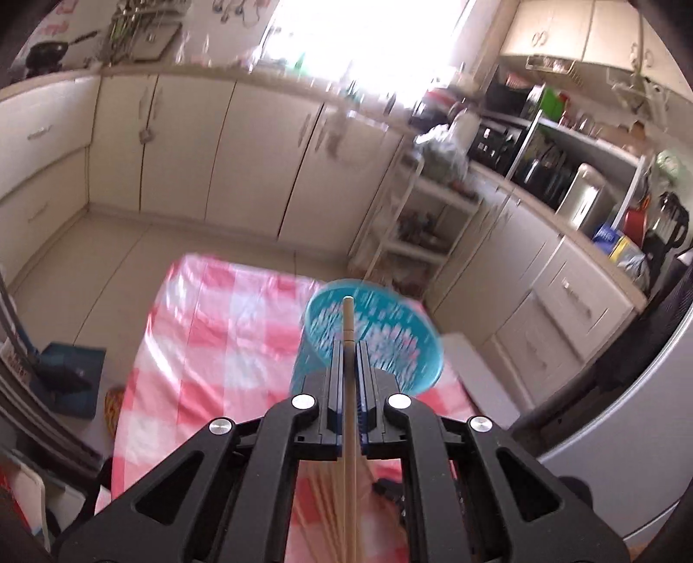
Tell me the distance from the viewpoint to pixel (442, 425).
~6.8 cm
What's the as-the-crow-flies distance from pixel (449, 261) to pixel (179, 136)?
~132.3 cm
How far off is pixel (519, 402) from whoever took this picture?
~67.3 cm
